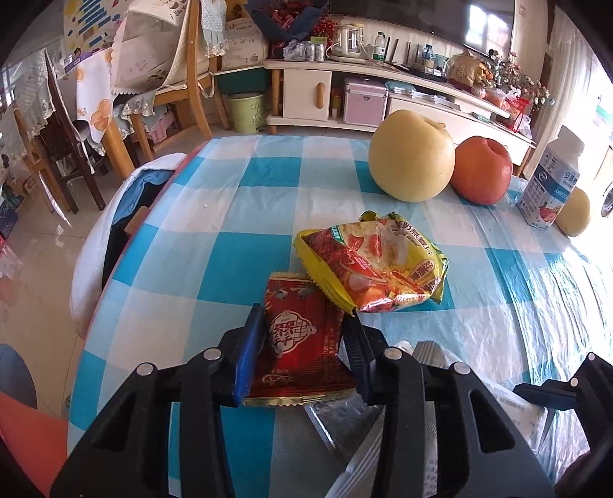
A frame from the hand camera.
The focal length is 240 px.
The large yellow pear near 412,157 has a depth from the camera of 15.1 cm.
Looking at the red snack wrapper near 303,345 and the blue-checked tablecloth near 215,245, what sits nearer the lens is the red snack wrapper.
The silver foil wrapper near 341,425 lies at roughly 8.9 cm from the camera.
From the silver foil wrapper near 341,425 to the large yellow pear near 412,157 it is 17.7 cm.
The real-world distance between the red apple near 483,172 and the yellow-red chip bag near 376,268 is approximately 17.4 cm.
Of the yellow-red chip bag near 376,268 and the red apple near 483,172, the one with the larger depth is the red apple.
